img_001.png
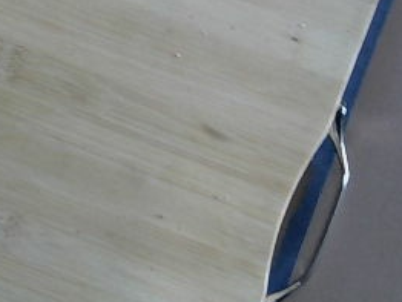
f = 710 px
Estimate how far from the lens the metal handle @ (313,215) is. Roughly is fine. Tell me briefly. 366 mm, roughly.
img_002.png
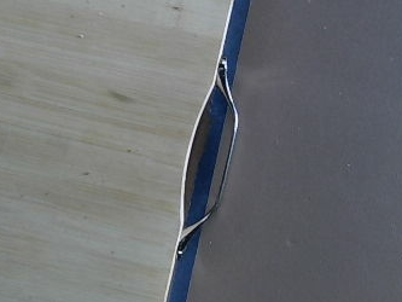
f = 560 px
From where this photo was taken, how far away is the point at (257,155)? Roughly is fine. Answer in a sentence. The camera is 334 mm from the point at (257,155).
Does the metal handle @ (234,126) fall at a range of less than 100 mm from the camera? no
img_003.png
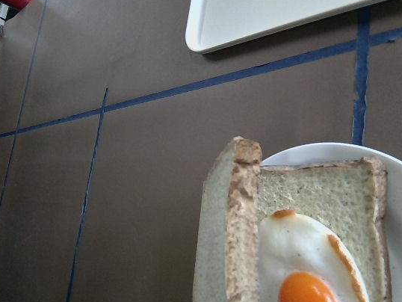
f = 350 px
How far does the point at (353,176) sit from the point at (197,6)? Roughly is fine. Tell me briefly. Somewhere around 303 mm.
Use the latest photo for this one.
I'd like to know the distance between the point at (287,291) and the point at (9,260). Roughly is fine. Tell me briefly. Best guess: 651 mm.
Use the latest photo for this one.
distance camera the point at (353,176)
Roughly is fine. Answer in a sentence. I'd estimate 215 mm.
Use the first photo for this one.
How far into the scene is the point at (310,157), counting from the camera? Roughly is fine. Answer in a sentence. That's 354 mm.
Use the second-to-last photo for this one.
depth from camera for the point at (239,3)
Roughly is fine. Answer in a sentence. It's 329 mm away.
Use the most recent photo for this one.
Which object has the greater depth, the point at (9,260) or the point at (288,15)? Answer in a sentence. The point at (9,260) is deeper.
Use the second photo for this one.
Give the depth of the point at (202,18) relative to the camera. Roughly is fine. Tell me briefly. Roughly 322 mm.
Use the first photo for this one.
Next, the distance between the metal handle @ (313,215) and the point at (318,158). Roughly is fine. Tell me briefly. 29 mm
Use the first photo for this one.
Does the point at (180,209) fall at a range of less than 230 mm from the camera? no
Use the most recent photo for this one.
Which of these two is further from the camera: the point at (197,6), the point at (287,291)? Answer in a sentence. The point at (197,6) is the more distant one.
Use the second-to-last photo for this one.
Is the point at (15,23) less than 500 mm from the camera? yes
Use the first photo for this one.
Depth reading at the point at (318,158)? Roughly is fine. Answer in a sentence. The point at (318,158) sits about 362 mm away.
